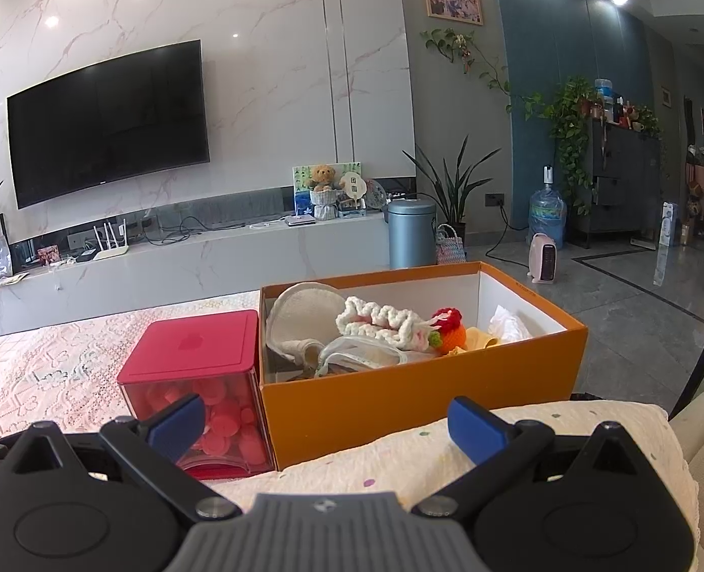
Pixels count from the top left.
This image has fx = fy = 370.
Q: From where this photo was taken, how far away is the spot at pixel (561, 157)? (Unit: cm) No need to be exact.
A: Around 230 centimetres.
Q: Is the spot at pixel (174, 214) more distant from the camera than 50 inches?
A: Yes.
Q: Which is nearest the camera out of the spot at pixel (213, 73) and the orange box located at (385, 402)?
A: The orange box located at (385, 402) is closest.
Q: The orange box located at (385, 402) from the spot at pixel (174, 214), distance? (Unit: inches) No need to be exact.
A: It's about 78 inches.
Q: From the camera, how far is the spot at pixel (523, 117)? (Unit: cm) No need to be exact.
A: The depth is 223 centimetres.
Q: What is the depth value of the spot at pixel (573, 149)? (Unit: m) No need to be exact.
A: It's 2.19 metres away.
